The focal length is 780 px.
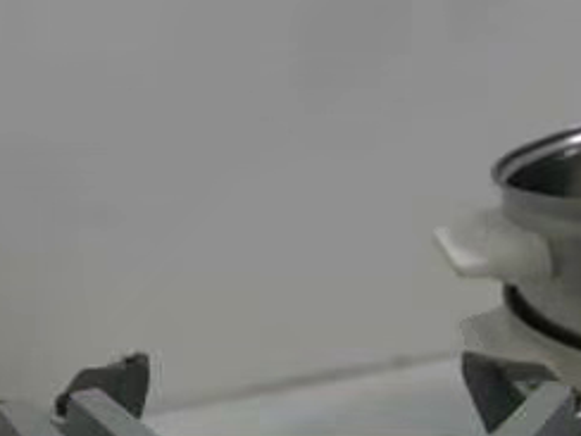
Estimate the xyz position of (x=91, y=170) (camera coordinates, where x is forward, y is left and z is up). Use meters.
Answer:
(0.714, 0.183, 0.044)

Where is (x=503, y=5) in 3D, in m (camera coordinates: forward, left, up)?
(0.688, -0.188, 0.187)

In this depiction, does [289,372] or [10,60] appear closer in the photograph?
[10,60]

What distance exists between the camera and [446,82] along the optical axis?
70.1cm

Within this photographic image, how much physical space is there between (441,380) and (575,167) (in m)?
0.267

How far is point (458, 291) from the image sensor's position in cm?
74.1

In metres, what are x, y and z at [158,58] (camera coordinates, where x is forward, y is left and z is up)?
(0.694, 0.119, 0.143)

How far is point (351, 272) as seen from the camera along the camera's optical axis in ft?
2.414

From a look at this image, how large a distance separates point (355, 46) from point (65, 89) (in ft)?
0.868

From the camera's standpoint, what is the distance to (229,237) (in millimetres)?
727

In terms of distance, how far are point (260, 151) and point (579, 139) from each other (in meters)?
0.291

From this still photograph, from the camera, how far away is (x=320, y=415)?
68.5 cm

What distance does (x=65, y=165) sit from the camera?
0.712 m

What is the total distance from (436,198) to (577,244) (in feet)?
1.209

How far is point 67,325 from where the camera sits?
0.742 meters

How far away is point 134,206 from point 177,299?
3.79 inches

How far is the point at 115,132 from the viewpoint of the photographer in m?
0.707

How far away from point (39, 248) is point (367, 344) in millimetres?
322

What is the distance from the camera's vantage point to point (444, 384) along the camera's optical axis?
2.289ft
